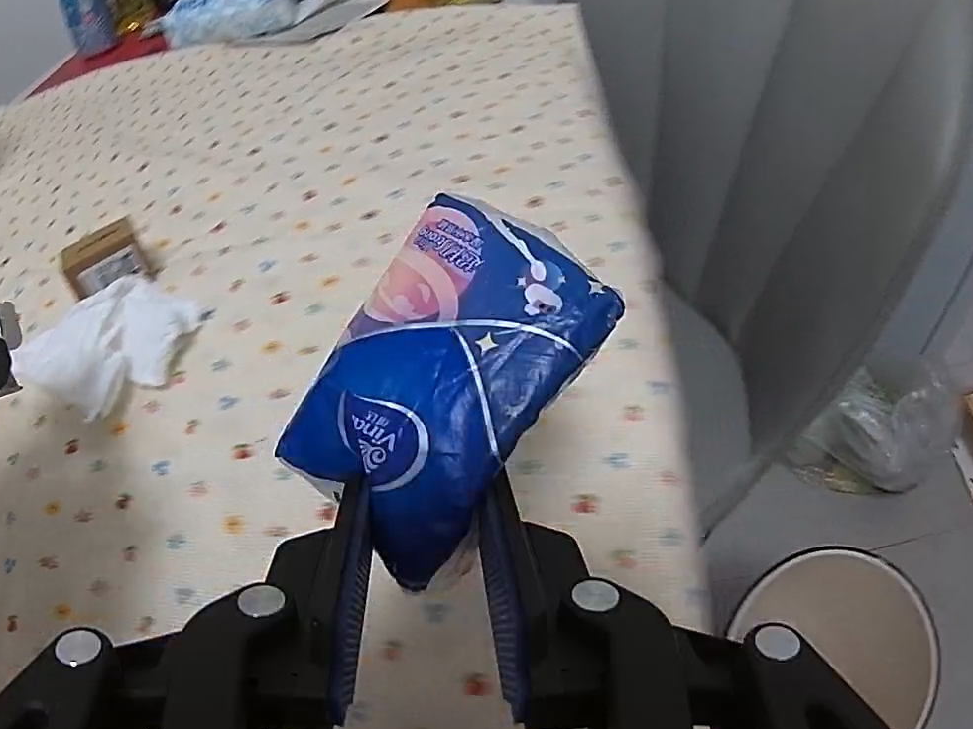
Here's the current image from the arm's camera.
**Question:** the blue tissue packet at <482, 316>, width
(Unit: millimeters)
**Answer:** Just about 61 mm.

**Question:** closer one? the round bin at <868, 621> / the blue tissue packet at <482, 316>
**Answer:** The blue tissue packet is nearer the lens.

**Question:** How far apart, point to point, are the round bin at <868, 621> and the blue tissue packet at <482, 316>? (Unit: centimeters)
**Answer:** I get 64.1 cm.

